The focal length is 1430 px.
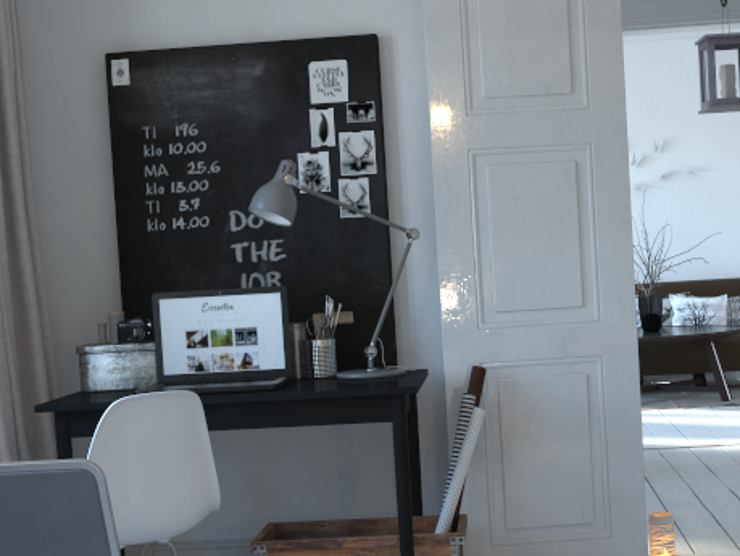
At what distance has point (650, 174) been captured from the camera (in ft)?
38.8

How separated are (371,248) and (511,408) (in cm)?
73

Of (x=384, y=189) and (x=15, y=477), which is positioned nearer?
(x=15, y=477)

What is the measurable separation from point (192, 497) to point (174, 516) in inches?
2.8

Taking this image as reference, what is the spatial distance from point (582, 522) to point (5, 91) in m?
2.42

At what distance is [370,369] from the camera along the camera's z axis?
15.4ft

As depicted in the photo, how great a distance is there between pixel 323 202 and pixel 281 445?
0.87 metres

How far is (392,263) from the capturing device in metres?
4.99

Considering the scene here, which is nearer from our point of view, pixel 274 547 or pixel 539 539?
pixel 274 547

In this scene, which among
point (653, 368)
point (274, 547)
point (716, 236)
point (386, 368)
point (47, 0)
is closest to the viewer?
point (274, 547)

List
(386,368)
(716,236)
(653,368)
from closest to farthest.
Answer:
(386,368) < (653,368) < (716,236)

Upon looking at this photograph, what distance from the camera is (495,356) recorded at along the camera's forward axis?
481 cm

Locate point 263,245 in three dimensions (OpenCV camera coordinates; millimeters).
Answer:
(-368, -110, 4965)

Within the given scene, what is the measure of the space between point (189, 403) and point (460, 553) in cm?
111

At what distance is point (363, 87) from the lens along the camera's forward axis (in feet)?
16.2

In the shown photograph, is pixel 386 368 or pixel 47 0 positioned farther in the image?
pixel 47 0

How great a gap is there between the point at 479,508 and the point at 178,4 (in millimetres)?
2036

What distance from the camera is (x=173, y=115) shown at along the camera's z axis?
4.99 metres

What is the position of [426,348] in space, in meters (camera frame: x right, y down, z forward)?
(0.20, 0.25, 4.98)

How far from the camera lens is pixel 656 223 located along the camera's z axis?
38.8ft

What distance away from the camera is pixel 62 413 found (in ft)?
14.2

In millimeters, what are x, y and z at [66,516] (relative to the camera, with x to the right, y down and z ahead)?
(-566, 446, 2658)

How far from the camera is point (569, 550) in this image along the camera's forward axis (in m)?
4.83
